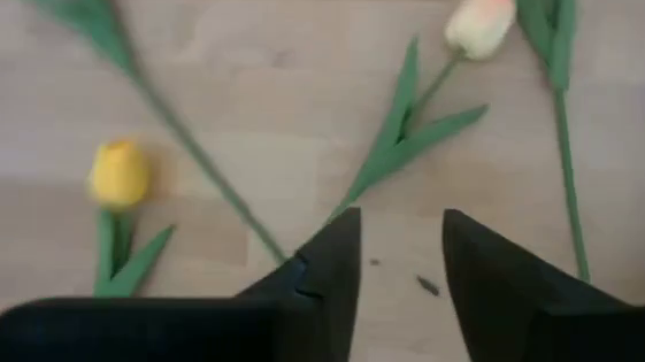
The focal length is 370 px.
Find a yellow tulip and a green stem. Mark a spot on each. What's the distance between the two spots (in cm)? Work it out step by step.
Yellow tulip: at (121, 170), depth ≈ 24.1 cm
Green stem: at (560, 105), depth ≈ 23.8 cm
Gap in the image plane ≈ 28.9 cm
Depth gap = 24.1 - 23.8 = 0.3 cm
Straight-line distance = √(gap in the image plane² + depth gap²) = √(28.9² + 0.3²) = 28.9 cm
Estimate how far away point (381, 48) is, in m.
0.25
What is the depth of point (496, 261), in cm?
7.2
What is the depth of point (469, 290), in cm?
8.3
